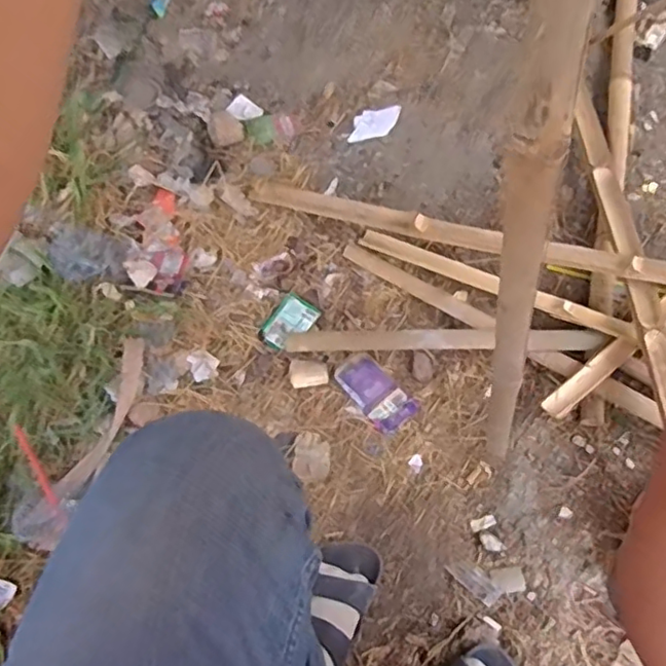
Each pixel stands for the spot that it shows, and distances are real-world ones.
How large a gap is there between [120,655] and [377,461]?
52.7 cm

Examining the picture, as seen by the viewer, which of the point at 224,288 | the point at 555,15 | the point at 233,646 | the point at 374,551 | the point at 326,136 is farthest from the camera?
the point at 326,136

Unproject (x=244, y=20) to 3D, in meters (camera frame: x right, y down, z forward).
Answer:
(-0.166, -0.598, 1.296)

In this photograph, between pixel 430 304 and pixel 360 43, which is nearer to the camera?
pixel 430 304

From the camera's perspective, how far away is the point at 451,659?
2.382 feet

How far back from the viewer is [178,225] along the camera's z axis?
107.0 centimetres

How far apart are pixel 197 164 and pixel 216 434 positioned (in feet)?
2.42

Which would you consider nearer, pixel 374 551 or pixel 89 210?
pixel 374 551

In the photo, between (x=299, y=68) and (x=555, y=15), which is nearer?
(x=555, y=15)

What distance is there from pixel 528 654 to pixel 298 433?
0.42 metres

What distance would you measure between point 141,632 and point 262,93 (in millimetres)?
1029

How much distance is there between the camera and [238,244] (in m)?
1.06

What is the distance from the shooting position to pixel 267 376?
95.4cm

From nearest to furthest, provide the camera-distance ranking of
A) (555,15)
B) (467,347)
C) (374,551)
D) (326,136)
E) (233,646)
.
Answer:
(555,15) < (233,646) < (374,551) < (467,347) < (326,136)

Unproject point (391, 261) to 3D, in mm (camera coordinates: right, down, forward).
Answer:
(97, -112, 1036)

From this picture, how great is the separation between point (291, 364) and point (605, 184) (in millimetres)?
580

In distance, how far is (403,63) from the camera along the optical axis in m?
1.20

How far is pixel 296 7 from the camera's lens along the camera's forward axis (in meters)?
1.31

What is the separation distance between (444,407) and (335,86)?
25.25 inches

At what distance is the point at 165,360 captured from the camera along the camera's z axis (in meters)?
0.97

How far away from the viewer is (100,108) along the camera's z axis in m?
1.18

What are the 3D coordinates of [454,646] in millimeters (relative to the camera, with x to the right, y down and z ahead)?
(151, 389, 736)

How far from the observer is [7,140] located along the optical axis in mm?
195
